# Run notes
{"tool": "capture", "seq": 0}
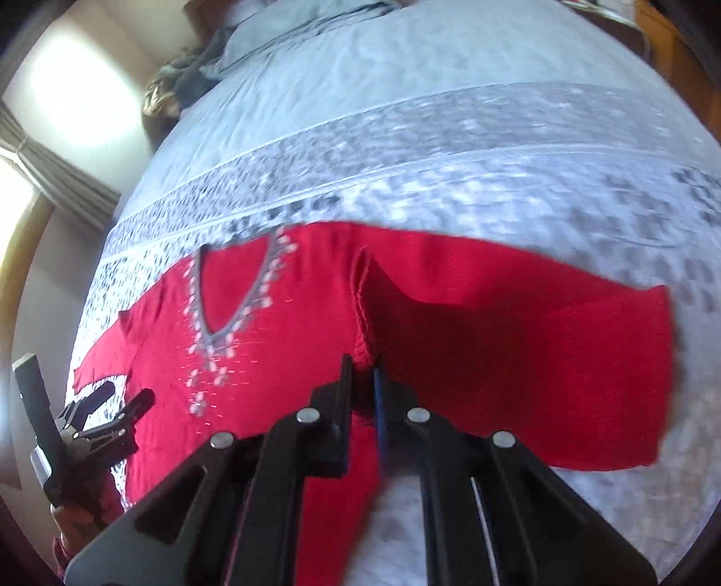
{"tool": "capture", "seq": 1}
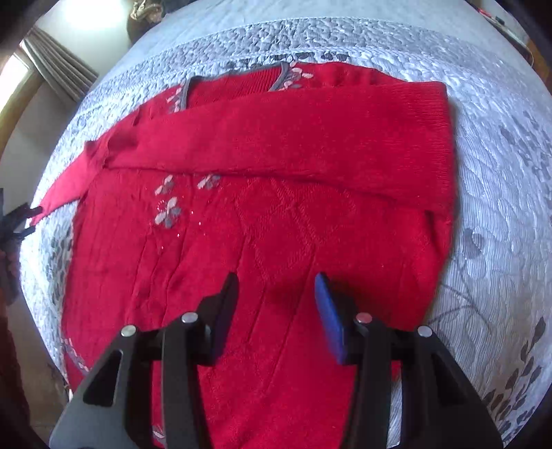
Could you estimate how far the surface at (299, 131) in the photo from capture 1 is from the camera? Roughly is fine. 7in
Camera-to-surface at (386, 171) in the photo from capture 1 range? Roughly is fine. 5in
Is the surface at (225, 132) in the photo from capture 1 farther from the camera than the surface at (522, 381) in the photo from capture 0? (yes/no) yes
